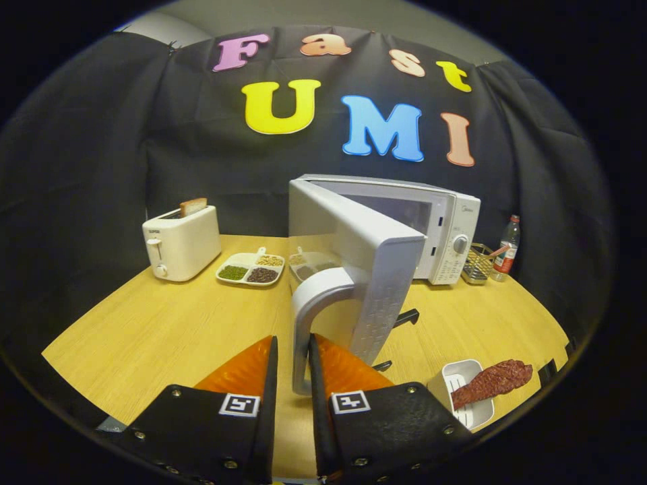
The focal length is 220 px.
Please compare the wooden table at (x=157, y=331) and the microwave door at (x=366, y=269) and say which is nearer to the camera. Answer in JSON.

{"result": "microwave door"}

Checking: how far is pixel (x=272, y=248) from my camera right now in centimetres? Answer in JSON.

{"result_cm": 69.1}

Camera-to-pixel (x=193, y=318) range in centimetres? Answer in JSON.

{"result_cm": 32.3}

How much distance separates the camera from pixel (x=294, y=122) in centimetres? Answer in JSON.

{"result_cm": 71.4}

